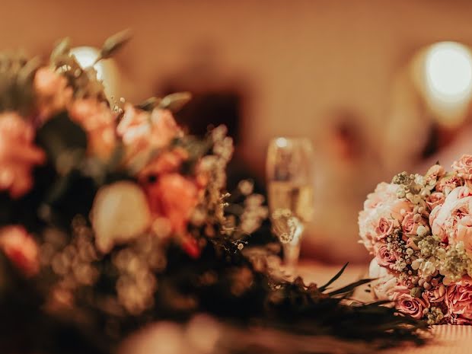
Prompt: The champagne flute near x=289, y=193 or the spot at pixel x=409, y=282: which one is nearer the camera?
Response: spot at pixel x=409, y=282

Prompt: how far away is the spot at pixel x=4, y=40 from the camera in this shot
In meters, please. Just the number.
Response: 6.06

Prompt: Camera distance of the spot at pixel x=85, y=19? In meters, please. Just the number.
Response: 6.11

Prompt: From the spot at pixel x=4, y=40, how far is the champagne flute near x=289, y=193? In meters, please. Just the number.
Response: 4.54

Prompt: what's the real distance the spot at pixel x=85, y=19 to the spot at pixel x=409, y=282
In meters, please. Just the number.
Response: 4.88

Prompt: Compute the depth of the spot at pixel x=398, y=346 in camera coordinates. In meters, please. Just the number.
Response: 1.32

